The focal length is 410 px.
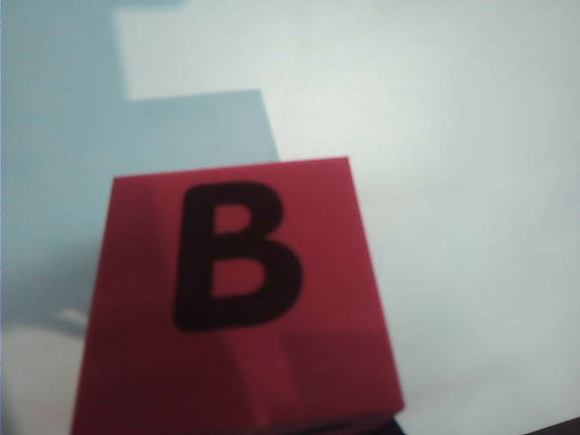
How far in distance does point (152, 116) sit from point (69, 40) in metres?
0.032

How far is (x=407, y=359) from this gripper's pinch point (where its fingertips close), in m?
0.127

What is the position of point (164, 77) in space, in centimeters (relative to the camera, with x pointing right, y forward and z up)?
(-4.4, 13.6, 4.7)

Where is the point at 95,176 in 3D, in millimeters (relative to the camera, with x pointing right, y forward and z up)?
(-72, 146, 15)

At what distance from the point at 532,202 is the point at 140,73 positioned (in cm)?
16.0

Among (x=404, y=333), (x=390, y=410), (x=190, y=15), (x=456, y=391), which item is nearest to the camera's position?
(x=390, y=410)

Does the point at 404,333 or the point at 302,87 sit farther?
the point at 404,333

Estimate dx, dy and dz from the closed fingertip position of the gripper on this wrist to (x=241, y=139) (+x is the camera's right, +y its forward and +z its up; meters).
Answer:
(-0.011, 0.053, 0.066)

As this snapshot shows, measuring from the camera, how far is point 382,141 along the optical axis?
0.155 metres

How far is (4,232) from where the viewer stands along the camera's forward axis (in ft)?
0.493

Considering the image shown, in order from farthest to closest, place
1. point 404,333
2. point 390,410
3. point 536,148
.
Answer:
point 404,333 > point 536,148 > point 390,410

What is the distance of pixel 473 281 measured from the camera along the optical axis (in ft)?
0.613

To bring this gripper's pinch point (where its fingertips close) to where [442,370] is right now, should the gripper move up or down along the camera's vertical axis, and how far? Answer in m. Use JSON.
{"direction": "down", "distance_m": 0.038}

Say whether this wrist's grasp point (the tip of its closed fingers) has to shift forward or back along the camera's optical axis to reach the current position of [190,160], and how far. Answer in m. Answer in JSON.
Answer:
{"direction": "forward", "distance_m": 0.053}

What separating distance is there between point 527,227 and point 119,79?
17.1 cm

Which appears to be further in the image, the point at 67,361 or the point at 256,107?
the point at 67,361

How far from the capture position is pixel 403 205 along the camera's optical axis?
0.547 ft

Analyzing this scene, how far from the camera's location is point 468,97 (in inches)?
5.99

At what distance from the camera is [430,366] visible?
20.5cm

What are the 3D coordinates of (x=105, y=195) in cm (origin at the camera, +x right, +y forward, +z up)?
(-7.0, 15.0, 0.8)

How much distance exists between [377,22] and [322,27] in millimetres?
19

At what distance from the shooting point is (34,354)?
173 mm

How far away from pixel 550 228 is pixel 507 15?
0.092 m

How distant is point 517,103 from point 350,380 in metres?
0.137

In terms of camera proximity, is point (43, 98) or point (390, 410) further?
point (43, 98)

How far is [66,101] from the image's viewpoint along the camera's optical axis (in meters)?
0.135

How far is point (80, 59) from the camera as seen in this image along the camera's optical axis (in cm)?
13.1
